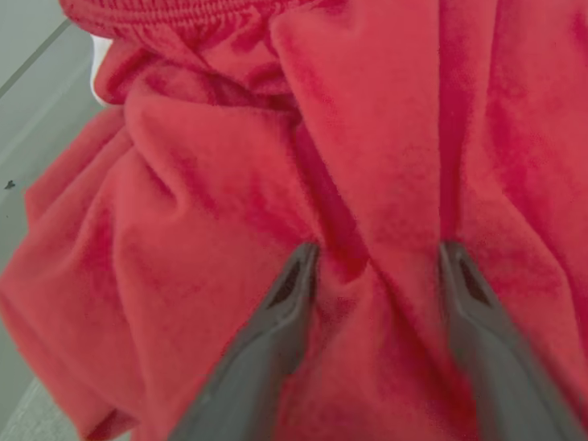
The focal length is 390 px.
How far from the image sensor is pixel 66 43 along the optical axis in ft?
2.495

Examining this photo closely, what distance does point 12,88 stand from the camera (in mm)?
712

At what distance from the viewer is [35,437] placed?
16.7cm

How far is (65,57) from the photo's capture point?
772 mm

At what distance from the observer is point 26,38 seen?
70.5 centimetres

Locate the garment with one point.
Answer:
(542, 179)
